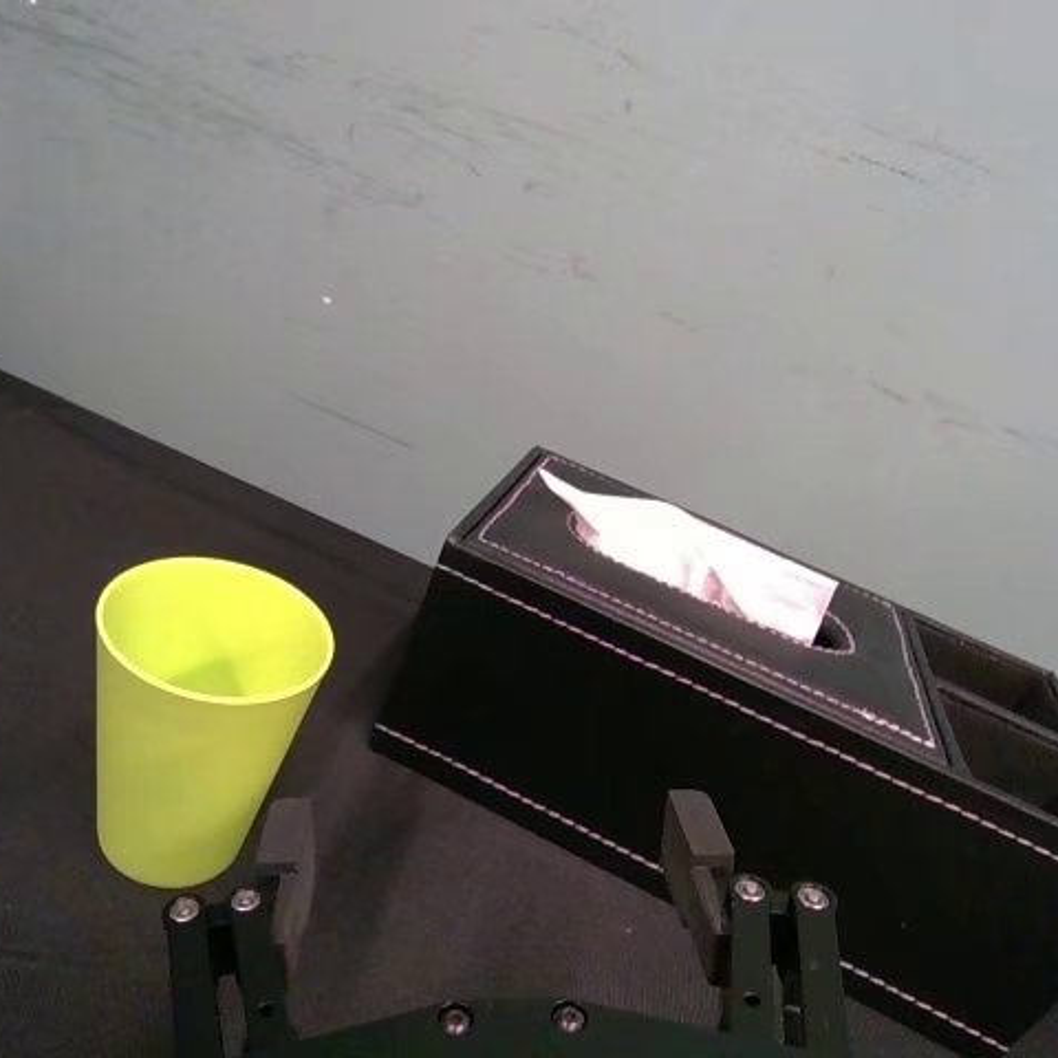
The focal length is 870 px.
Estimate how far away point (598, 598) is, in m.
0.29
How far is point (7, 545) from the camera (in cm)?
37.2
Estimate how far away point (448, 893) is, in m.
0.28
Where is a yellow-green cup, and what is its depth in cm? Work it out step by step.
Position in the image: (212, 649)
Edges: (214, 560), (217, 873)
Span in pixels = √((217 - 214)² + (873 - 560)²) = 313 px
Actual span ≈ 9.2 cm
Depth = focal length · actual span / span in pixels = 870 · 9.2 / 313 = 25.6 cm
